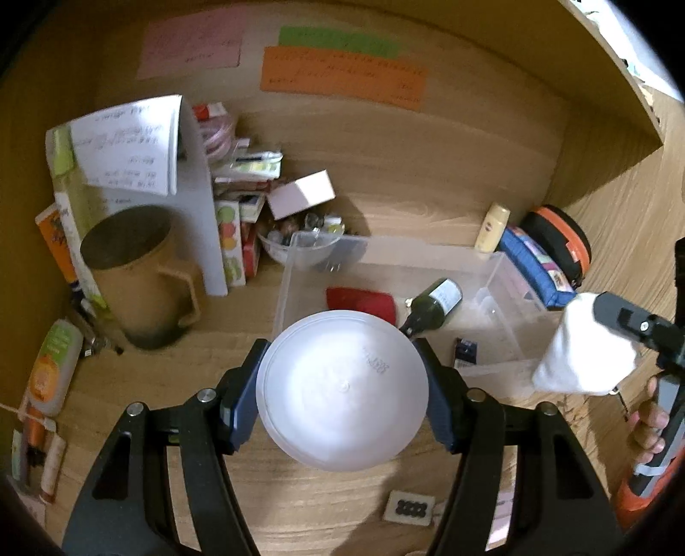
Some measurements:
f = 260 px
I want to know how far the surface at (x=187, y=292) is from the surface at (x=425, y=57). Roughly is fine.
Answer:
about 39 cm
Distance from camera to the surface at (x=406, y=239) minus distance to the surface at (x=281, y=457): what is it? Roughly is fine.
Answer:
about 26 cm
Tell me which of the surface at (x=466, y=399) and the surface at (x=425, y=57) sits nearer to the lens.
Answer:
the surface at (x=466, y=399)
